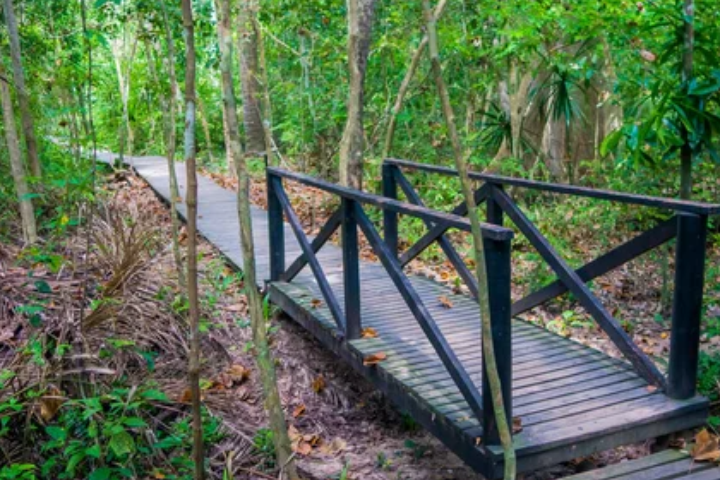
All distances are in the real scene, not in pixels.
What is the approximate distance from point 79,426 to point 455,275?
13.4ft

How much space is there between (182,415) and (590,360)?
236 centimetres

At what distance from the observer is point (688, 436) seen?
349 centimetres

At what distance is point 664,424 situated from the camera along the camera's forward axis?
10.5 feet

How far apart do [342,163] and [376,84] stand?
175 inches

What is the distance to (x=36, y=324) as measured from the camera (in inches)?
143

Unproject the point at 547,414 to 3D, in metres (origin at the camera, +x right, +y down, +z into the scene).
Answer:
(0.91, 0.85, 3.25)

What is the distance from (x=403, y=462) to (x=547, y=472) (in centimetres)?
82

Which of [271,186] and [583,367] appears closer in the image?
[583,367]

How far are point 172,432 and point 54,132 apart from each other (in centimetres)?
615

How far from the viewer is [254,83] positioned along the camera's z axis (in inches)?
534

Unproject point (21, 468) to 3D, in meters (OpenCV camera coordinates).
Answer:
(-1.39, 0.94, 2.72)

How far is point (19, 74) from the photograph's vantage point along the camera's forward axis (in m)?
5.41

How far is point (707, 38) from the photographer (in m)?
4.24

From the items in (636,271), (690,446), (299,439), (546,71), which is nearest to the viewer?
(690,446)

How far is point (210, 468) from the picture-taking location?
136 inches

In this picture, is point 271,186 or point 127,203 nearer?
point 271,186

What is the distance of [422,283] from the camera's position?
18.2 ft

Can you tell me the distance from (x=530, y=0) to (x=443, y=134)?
3620 mm

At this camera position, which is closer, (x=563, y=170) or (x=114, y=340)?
(x=114, y=340)

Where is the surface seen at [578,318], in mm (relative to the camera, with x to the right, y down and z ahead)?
(1994, 710, 6074)

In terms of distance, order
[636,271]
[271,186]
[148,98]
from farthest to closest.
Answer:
[148,98]
[636,271]
[271,186]

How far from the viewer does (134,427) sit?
3318 mm
